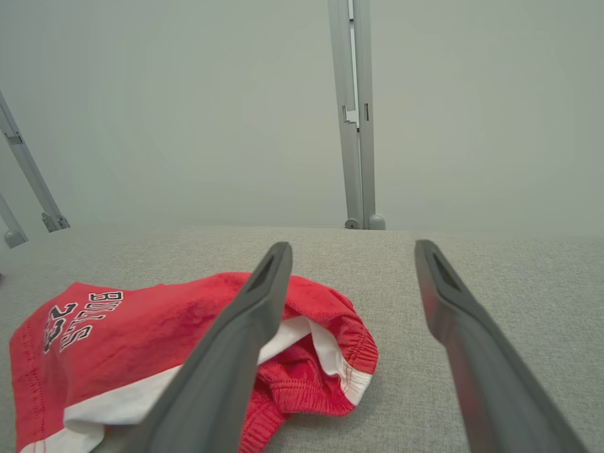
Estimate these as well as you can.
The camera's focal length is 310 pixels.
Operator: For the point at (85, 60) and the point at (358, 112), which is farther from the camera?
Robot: the point at (85, 60)
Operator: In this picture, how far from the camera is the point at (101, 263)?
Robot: around 44.8 cm
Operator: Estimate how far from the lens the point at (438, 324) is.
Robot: around 8.0 cm
